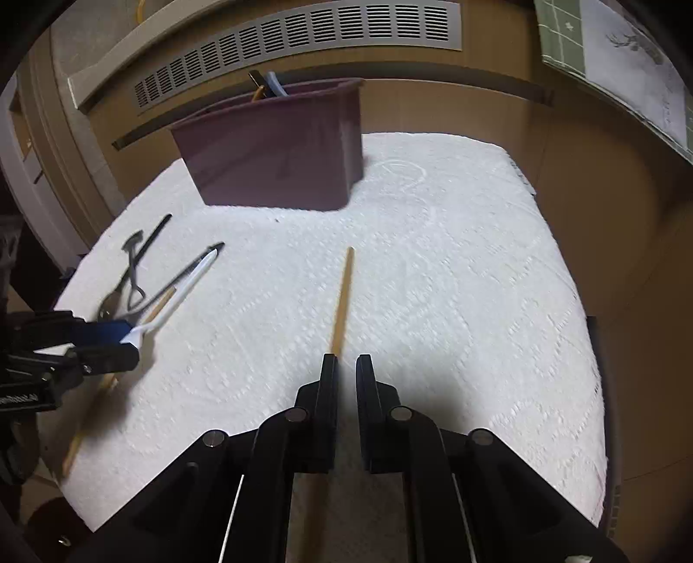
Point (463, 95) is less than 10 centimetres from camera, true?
No
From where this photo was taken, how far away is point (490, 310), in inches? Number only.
6
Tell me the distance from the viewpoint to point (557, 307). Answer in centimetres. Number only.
14
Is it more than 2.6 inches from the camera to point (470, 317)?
Yes
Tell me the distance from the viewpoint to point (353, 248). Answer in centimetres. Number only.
19
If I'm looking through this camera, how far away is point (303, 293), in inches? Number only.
7
